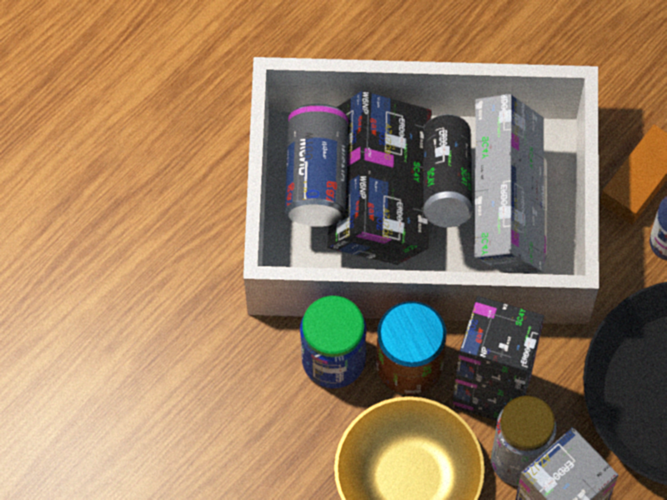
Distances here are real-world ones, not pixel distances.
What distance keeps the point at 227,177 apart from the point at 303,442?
32.5 cm

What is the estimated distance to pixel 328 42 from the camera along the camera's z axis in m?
3.04

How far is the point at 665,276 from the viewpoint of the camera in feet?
9.64

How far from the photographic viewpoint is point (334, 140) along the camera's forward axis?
2869 mm

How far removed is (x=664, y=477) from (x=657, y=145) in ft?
1.26

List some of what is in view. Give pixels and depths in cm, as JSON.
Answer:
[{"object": "can", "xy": [410, 347], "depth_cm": 279.5}, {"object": "jar", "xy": [521, 437], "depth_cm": 272.2}]

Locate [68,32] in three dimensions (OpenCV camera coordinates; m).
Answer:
(-0.307, -0.252, 3.048)

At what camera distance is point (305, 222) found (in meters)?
2.88

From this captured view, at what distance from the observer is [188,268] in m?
2.94

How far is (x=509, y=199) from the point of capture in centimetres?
279.2

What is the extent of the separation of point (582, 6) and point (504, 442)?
59.0 centimetres

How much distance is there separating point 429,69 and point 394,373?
34.2 centimetres

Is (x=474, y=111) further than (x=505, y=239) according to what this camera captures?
Yes

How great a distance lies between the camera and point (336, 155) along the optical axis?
286.4 centimetres

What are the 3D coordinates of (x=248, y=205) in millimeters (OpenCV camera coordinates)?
(-92, -48, 2843)

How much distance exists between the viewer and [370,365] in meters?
2.90
